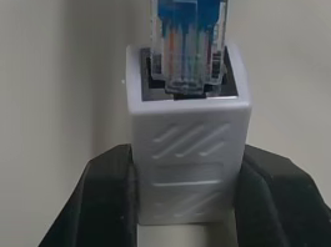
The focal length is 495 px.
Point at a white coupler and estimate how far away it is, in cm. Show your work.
Position in the image: (183, 152)
Edge pixels: (132, 137), (247, 133)
Span in the image = √((247 − 132)² + (137 − 133)²) = 115 px
True span ≈ 1.9 cm
Distance from the camera = focal length × true span / span in the image = 495 × 1.9 / 115 = 8.2 cm
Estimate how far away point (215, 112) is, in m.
0.081
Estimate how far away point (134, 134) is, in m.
0.083
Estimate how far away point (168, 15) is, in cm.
7.7
